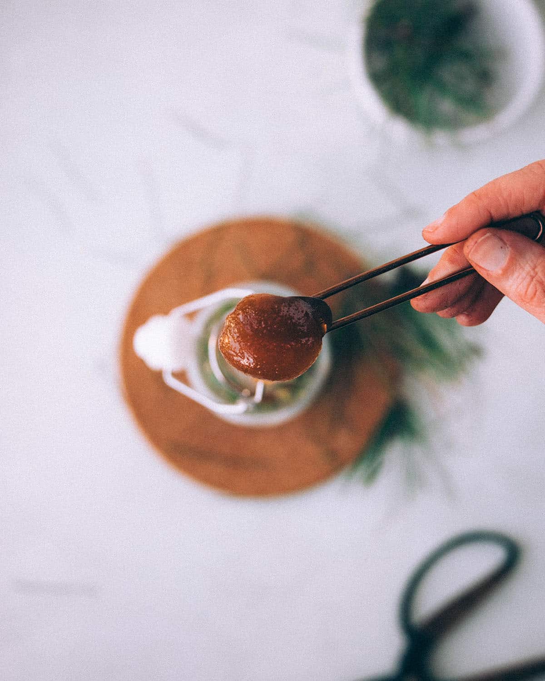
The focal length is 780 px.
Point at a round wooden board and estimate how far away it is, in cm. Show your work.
Location: (220, 438)
Endpoints: (224, 223), (277, 493)
Apparent size = √((277 − 224)² + (493 − 223)²) = 275 px
Physical size ≈ 18.7 cm
Depth = focal length × physical size ÷ apparent size = 780 × 18.7 ÷ 275 = 53.0 cm
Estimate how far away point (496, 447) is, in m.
0.593
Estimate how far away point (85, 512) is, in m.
0.585
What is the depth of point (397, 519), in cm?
58.8
